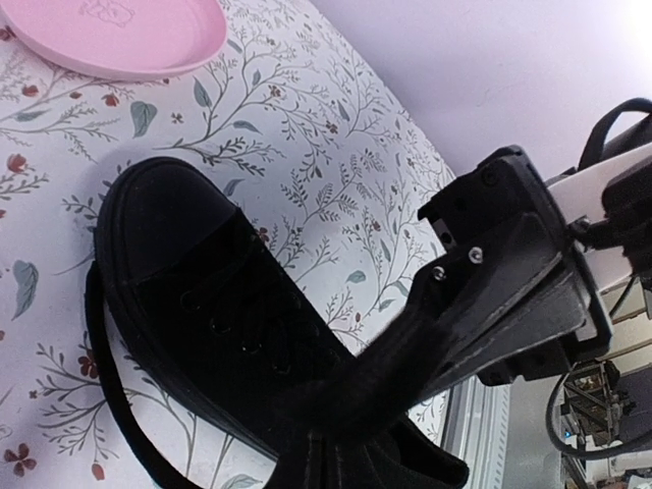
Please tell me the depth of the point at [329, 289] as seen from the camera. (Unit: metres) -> 0.256m.
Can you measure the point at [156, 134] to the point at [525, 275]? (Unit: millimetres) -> 216mm.
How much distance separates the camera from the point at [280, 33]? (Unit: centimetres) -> 37.5cm.
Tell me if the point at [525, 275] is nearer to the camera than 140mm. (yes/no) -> Yes.
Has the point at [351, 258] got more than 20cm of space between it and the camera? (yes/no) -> Yes.
